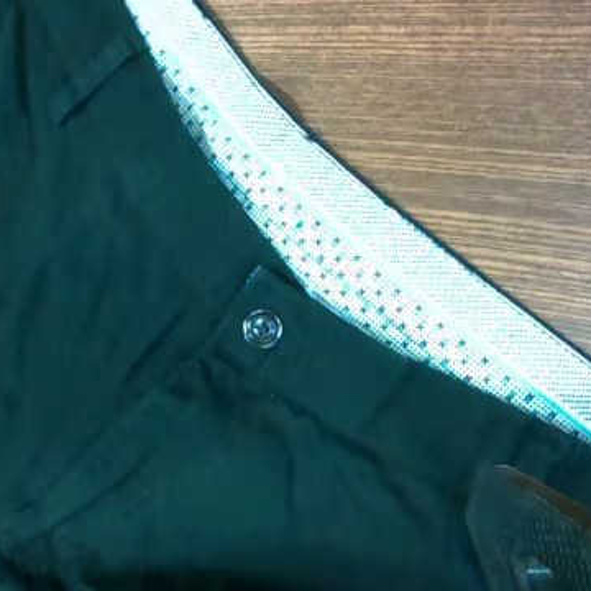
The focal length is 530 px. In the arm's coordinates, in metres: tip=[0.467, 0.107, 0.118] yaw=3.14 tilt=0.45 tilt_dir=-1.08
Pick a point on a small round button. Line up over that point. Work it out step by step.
Small round button: at (261, 325)
Spot straight below the gripper: (296, 369)
Offset right in the image ~ -0.014 m
Offset up in the image ~ 0.017 m
Image right, in the arm's axes = (cos(yaw), sin(yaw)) = (cos(3.14), sin(3.14)) = (-1.000, 0.002)
Image up, in the arm's axes = (-sin(yaw), cos(yaw)) = (-0.002, -1.000)
Move = offset right * image right + offset up * image up = -0.014 * (-1.000, 0.002) + 0.017 * (-0.002, -1.000) = (0.014, -0.017) m
Goal = tip + move = (0.467, 0.107) + (0.014, -0.017) = (0.481, 0.090) m
Distance to move = sqrt(0.014**2 + (-0.017)**2) = 0.022 m
Lined up already (within 0.02 m)? 0.022 >= 0.02, so no
